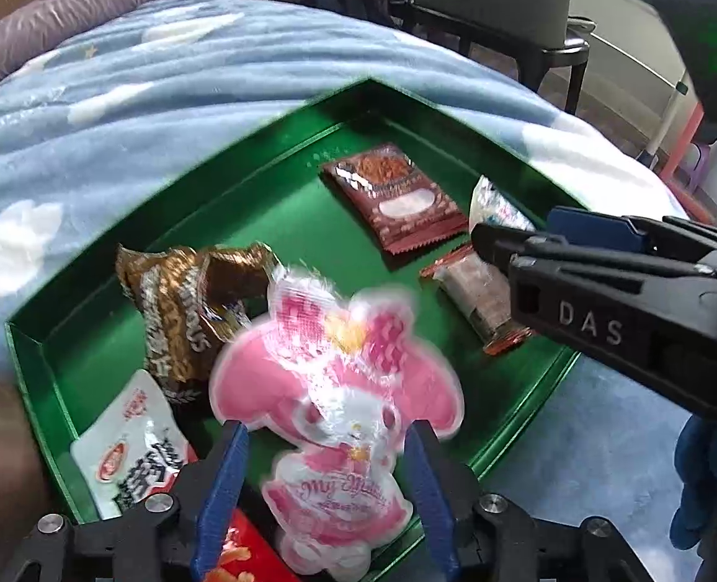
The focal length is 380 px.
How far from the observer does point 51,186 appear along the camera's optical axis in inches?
9.38

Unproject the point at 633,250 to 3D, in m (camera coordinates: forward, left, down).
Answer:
(0.145, -0.129, -0.023)

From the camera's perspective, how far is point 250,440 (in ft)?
0.483

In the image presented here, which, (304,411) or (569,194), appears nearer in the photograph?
(304,411)

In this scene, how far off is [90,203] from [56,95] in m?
0.345

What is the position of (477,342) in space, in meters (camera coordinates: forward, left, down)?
(0.179, -0.059, 0.024)

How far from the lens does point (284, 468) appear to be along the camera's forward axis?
0.392 ft

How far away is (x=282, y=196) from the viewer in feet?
0.754

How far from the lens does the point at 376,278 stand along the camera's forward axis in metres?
0.198

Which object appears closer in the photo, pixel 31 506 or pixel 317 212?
pixel 31 506

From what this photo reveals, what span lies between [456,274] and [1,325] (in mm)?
287

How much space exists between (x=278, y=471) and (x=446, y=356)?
0.095 m

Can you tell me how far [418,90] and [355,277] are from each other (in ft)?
0.648

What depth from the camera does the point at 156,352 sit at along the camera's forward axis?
144mm

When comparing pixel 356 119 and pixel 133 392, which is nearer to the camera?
pixel 133 392

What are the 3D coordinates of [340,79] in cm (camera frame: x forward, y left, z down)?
(29.6, 1.1, -18.5)

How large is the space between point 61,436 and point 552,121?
1.406ft

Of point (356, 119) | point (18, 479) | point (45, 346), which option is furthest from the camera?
point (356, 119)

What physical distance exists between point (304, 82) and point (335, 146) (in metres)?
0.093

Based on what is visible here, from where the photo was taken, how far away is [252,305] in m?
0.184

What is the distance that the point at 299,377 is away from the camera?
135mm

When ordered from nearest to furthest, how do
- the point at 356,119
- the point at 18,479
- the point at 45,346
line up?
the point at 18,479 < the point at 45,346 < the point at 356,119

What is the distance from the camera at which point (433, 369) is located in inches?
5.99
